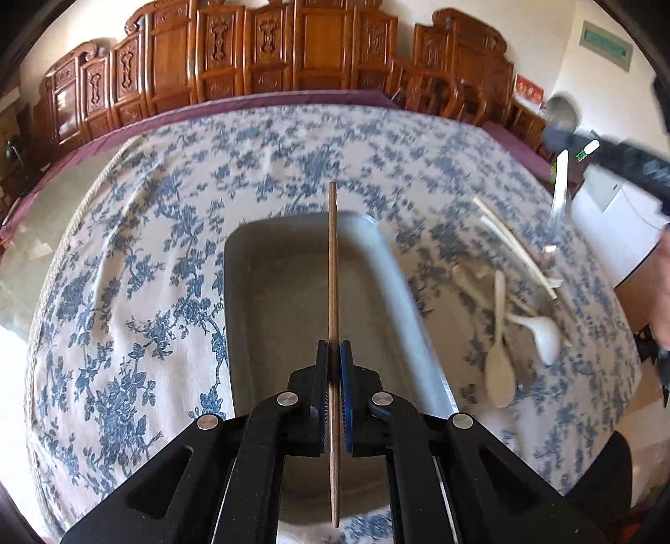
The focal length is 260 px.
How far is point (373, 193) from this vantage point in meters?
0.318

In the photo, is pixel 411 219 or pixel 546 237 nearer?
pixel 411 219

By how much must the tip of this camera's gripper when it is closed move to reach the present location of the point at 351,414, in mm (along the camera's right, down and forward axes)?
(6, 7, -54)

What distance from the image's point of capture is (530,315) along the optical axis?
9.36 inches

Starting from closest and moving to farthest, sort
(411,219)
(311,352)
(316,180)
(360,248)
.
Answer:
(311,352) → (360,248) → (411,219) → (316,180)

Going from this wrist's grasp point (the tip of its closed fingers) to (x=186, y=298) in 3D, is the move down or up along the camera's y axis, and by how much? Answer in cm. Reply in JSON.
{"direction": "up", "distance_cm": 2.2}

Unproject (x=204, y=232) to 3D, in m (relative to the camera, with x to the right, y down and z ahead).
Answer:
(-0.144, -0.057, 0.254)

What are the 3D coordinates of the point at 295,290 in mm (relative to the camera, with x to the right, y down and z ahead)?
(-35, 5, 225)

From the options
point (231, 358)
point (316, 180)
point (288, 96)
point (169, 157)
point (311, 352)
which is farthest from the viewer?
point (288, 96)

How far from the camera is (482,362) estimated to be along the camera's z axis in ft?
0.666

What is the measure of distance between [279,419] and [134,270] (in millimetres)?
257

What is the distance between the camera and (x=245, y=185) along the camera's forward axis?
303 millimetres

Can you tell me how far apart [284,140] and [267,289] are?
29.8cm

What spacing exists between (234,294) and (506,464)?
7.32 inches

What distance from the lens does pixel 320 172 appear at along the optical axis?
33.2 centimetres

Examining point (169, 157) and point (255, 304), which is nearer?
point (255, 304)

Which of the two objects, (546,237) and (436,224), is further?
(546,237)

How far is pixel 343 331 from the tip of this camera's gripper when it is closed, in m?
0.079

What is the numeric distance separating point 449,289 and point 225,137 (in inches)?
17.57

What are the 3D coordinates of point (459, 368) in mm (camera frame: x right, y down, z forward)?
(110, 74, 199)

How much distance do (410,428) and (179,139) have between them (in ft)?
1.871

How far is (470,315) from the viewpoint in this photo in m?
0.230

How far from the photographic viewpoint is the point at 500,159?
482 millimetres

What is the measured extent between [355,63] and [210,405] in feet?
4.377

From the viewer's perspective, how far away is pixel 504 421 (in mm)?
171

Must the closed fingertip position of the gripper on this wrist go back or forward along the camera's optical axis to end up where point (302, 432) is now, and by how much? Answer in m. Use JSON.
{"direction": "back", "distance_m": 0.061}

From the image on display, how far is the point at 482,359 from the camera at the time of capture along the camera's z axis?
0.673ft
